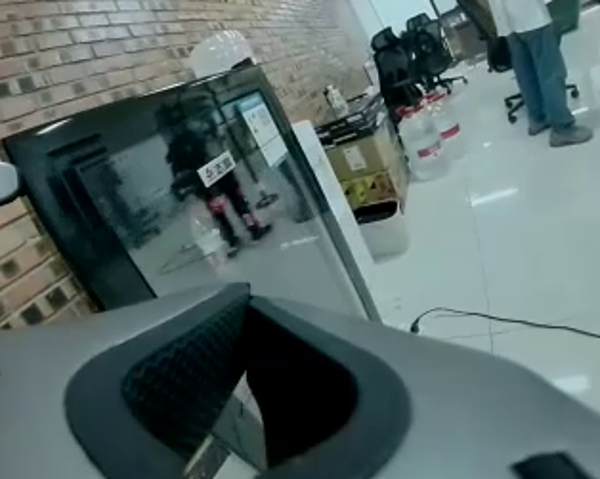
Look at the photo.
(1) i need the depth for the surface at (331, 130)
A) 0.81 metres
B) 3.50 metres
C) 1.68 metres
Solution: C
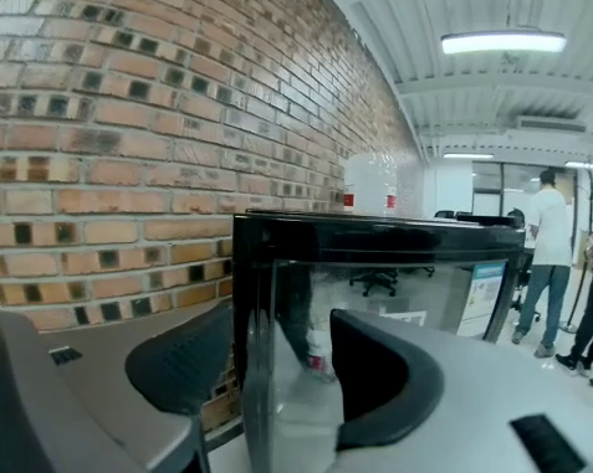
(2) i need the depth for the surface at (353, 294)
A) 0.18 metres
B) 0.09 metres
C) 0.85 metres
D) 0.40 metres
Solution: A
